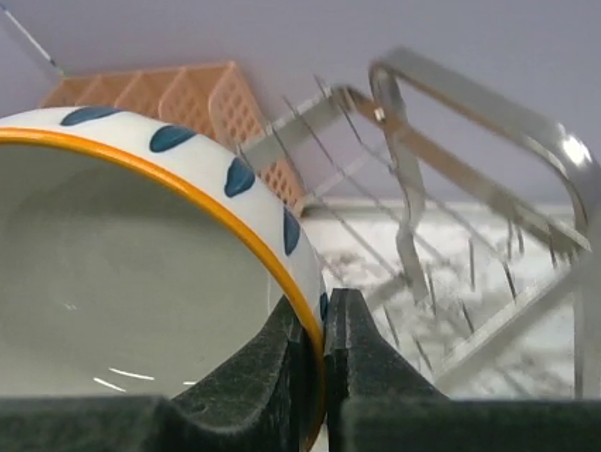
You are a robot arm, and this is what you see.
[request] Figure out the depth difference between the surface at (x=356, y=120) and the closer surface at (x=430, y=48)
In centimeters, please. Answer in a sentence.
[reply] Subtracting the depth of the surface at (x=430, y=48) from that of the surface at (x=356, y=120) gives 13 cm.
[request] What depth would a depth sensor at the camera report for the surface at (x=383, y=43) (centimeters)? Answer in a sentence.
[reply] The z-distance from the camera to the surface at (x=383, y=43) is 64 cm.
[request] How far off is the surface at (x=600, y=221) from whoever took this picture (centimeters)? Answer in a sentence.
[reply] Looking through the camera, the surface at (x=600, y=221) is about 28 cm away.
[request] which is deeper the surface at (x=282, y=57) or the surface at (x=165, y=154)
Answer in a sentence.
[reply] Comparing the surface at (x=282, y=57) with the surface at (x=165, y=154), the object at greater depth is the surface at (x=282, y=57).
[request] Depth of the surface at (x=440, y=215) from the viewer (centimeters)? Answer in a sentence.
[reply] From where the picture was taken, the surface at (x=440, y=215) is about 80 cm away.
[request] In the actual world, the surface at (x=383, y=43) is how far from the surface at (x=356, y=120) (centimeters)? Answer in a sentence.
[reply] Measured in 3D, the distance from the surface at (x=383, y=43) to the surface at (x=356, y=120) is 14 cm.
